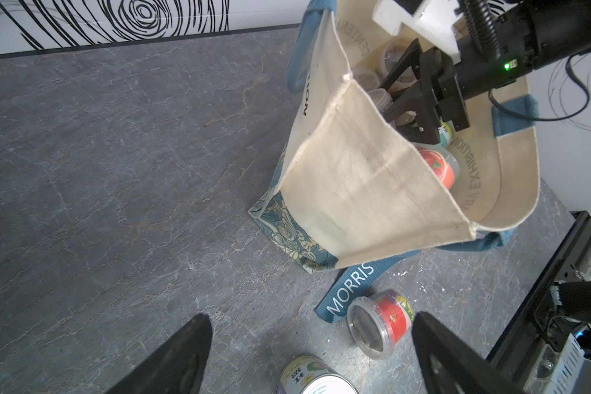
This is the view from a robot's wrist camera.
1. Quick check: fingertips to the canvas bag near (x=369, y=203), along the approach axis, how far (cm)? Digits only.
9.1
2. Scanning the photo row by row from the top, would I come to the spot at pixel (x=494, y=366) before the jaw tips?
no
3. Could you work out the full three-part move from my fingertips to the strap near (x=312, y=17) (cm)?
right 0.1, up 13.0, forward 15.5
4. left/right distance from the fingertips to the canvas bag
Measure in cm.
right 4.5
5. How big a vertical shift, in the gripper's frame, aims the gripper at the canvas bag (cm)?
up 0.7
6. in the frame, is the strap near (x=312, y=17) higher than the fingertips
yes
